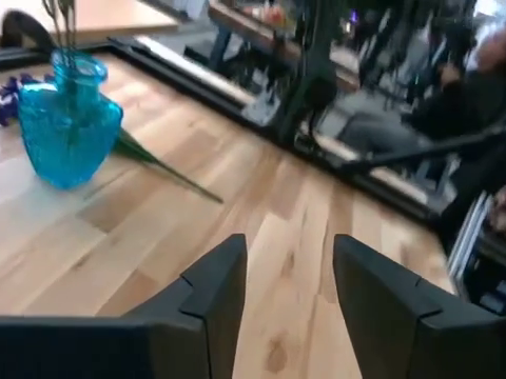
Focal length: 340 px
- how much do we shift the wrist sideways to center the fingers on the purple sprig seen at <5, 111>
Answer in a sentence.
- The side-to-side move that centers the gripper on the purple sprig seen at <5, 111> is 30.5 centimetres to the left.
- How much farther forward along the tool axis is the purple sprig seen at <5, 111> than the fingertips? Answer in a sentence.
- The gripper's remaining advance to be level with the purple sprig seen at <5, 111> is 29.6 centimetres.
